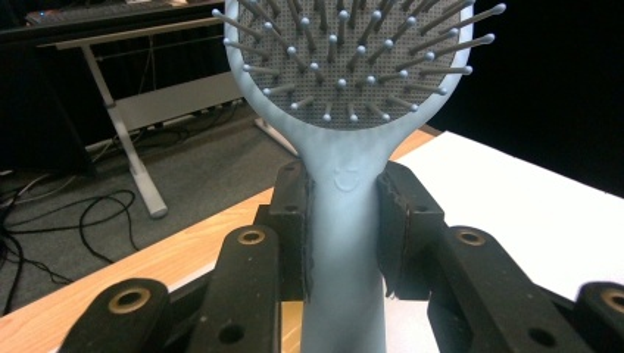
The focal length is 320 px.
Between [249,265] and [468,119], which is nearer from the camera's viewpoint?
[249,265]

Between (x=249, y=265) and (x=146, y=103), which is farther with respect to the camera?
(x=146, y=103)

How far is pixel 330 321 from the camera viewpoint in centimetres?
8.7

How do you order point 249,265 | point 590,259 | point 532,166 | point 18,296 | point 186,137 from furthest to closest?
point 186,137, point 18,296, point 532,166, point 590,259, point 249,265

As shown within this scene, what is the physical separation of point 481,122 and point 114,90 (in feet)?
5.016

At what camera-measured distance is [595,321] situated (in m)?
0.055

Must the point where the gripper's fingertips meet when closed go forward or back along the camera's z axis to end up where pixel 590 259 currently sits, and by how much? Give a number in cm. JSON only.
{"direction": "forward", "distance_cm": 24.5}

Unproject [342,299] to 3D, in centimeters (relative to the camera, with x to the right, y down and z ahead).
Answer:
(0.8, 3.3, 8.6)

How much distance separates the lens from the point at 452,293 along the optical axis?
0.208 feet

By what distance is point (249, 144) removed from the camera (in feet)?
6.087

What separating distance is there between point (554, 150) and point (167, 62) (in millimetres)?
1571

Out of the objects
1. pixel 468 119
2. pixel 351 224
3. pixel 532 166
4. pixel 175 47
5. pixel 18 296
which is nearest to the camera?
pixel 351 224

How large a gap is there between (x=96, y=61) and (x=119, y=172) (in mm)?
627

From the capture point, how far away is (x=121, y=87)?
148.7cm

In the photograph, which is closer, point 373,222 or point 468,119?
point 373,222

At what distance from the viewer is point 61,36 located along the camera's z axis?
31.13 inches

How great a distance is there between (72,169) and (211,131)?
2.589 feet

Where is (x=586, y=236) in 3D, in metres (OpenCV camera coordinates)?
(0.334, 0.072, 0.386)

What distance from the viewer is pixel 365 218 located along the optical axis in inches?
3.48

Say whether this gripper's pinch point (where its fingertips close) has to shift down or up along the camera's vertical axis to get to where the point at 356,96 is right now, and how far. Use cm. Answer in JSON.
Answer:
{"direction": "up", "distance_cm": 2.7}

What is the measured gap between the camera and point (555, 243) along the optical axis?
0.380m

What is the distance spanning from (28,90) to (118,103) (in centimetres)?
33.2

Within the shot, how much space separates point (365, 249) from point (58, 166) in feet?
5.514

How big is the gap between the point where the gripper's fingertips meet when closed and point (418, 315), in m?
0.257

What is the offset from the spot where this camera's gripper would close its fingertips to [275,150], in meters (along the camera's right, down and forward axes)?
(-0.211, -0.155, 1.681)

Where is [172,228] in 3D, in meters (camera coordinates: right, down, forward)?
(-0.588, 0.218, 1.347)

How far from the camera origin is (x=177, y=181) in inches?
63.12
